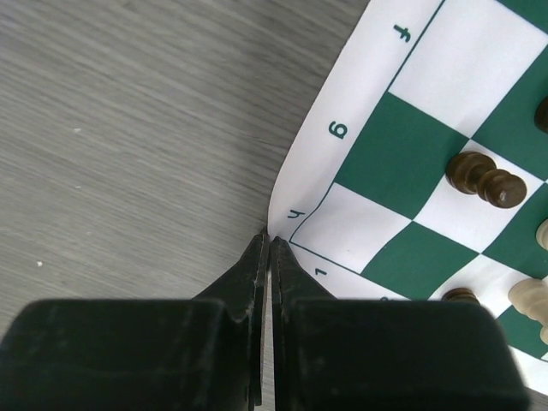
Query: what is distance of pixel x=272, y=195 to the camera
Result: Roughly 13.6 centimetres from the viewpoint.
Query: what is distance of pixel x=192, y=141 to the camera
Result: Roughly 12.9 centimetres from the viewpoint.
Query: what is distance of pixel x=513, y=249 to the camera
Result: Roughly 14.5 centimetres from the viewpoint.
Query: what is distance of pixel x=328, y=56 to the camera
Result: Roughly 11.2 centimetres from the viewpoint.
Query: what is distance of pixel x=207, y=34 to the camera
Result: Roughly 11.1 centimetres from the viewpoint.
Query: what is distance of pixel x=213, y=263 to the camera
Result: Roughly 15.6 centimetres from the viewpoint.
